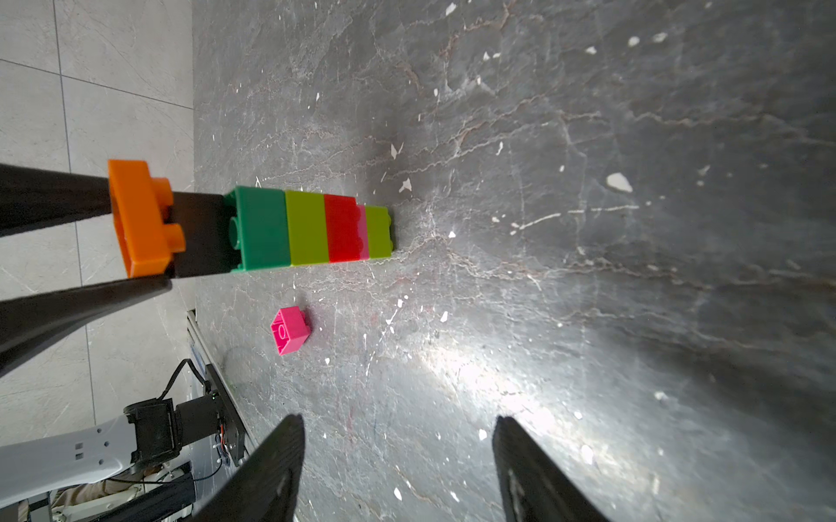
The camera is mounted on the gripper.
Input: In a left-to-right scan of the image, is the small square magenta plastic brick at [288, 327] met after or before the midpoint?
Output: Before.
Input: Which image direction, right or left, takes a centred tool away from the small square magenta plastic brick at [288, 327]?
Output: Right.
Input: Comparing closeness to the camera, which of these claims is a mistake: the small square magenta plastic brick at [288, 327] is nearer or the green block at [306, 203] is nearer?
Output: The small square magenta plastic brick is nearer.
